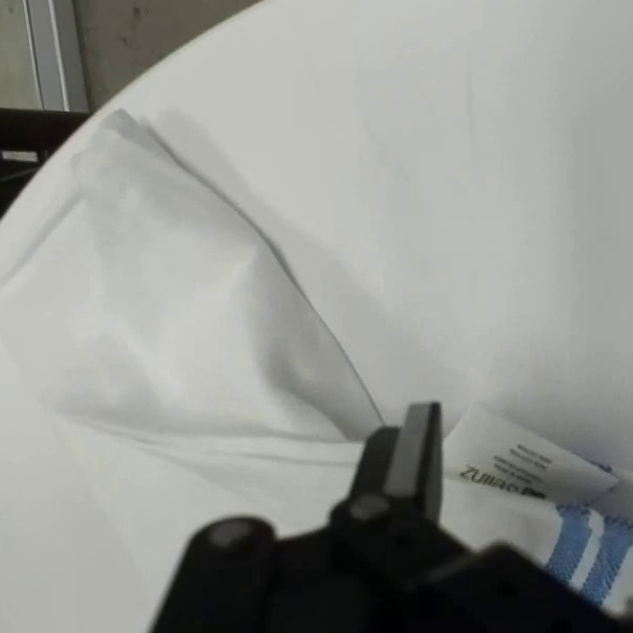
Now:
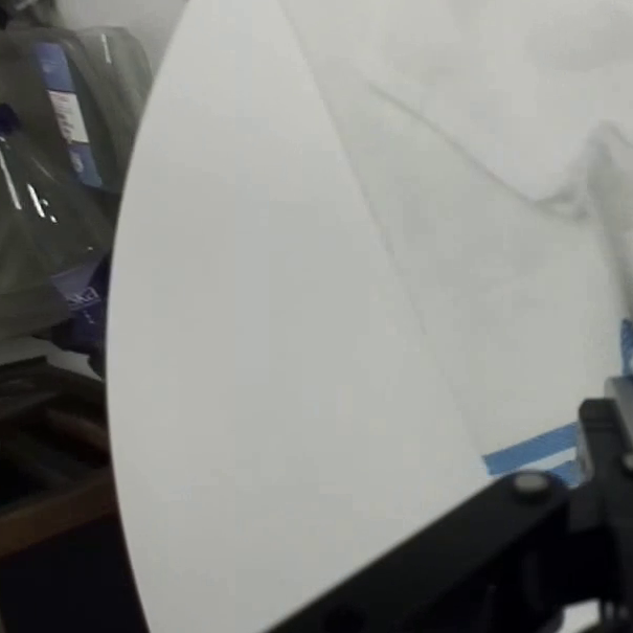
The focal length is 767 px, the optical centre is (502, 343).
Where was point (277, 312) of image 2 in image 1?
[39, 593]
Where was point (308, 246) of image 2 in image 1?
[61, 535]
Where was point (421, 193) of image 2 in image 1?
[146, 503]
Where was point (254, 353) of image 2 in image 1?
[22, 629]
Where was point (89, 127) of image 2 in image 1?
out of view
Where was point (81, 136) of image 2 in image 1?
out of view
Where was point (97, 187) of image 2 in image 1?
out of view
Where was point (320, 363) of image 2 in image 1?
out of view
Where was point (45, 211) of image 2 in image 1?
out of view
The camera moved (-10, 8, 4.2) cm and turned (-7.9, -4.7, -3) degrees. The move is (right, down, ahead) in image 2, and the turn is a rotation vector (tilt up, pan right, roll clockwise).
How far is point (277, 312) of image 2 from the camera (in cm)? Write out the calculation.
In image 1: (39, 593)
Lens distortion: small
Corrected for the turn = (39, 593) rotated by (7.9, 4.7, 3) degrees = (125, 451)
Parallax in x = 125 - 277 = -152 px
Pixels from centre = 125 - 502 = -377 px
Depth = (focal length * move right - pixels from centre * move ahead) / parallax = (767 * (-10) - (-377) * 4.2) / (-152) = (-7670 - (-1583.4)) / (-152) = -6086.6 / (-152) = 40.0 cm
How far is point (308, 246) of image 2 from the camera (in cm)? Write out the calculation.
In image 1: (61, 535)
Lens distortion: small
Corrected for the turn = (61, 535) rotated by (7.9, 4.7, 3) degrees = (144, 400)
Parallax in x = 144 - 308 = -164 px
Pixels from centre = 144 - 502 = -358 px
Depth = (focal length * move right - pixels from centre * move ahead) / parallax = (767 * (-10) - (-358) * 4.2) / (-164) = (-7670 - (-1503.6)) / (-164) = -6166.4 / (-164) = 37.6 cm
